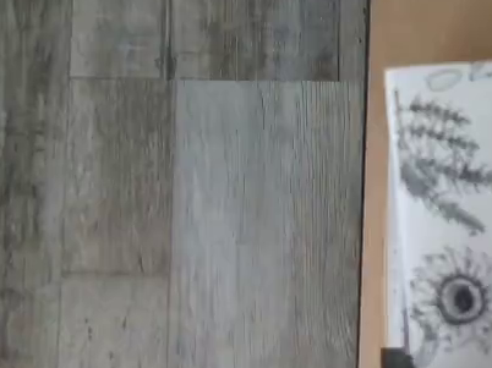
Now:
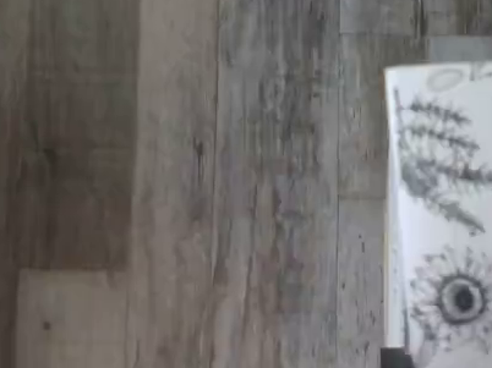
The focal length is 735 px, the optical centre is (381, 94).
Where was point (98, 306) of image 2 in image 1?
out of view
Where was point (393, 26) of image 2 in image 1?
[134, 68]
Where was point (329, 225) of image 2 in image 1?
[51, 306]
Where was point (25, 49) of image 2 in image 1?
out of view
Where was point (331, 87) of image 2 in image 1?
[57, 141]
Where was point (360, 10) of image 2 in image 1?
[96, 49]
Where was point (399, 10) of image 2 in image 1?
[142, 49]
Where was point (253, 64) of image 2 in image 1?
out of view
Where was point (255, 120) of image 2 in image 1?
out of view
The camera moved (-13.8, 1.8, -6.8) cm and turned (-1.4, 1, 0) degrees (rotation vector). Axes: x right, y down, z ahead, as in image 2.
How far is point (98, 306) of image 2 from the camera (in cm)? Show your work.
Same point in image 1: out of view, so can't triangulate
Depth by eye ≈ 42.8 cm
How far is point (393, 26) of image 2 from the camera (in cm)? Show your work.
Same point in image 1: (134, 68)
Lens distortion: small
Without the rotation = (134, 68) rotated by (1.4, -1, 0) degrees = (119, 50)
Parallax in x = 119 - 393 = -274 px
Pixels from centre = 119 - 381 = -262 px
Depth = (focal length · move right - pixels from centre · move ahead) / parallax = (735 · (-13.8) - (-262) · (-6.8)) / (-274) = (-10143 - 1781.6) / (-274) = -11924.6 / (-274) = 43.5 cm
